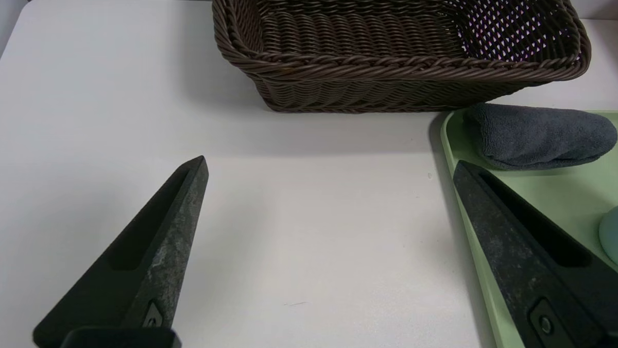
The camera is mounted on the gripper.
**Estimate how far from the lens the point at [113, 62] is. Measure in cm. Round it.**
~34 centimetres.

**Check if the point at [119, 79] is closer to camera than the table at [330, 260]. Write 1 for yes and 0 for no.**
0

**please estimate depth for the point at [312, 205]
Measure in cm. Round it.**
~29 centimetres.

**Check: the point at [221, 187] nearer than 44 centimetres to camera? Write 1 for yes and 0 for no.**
1

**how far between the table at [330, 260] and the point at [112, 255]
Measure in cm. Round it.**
~21 centimetres.

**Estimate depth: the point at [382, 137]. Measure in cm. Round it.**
~33 centimetres.

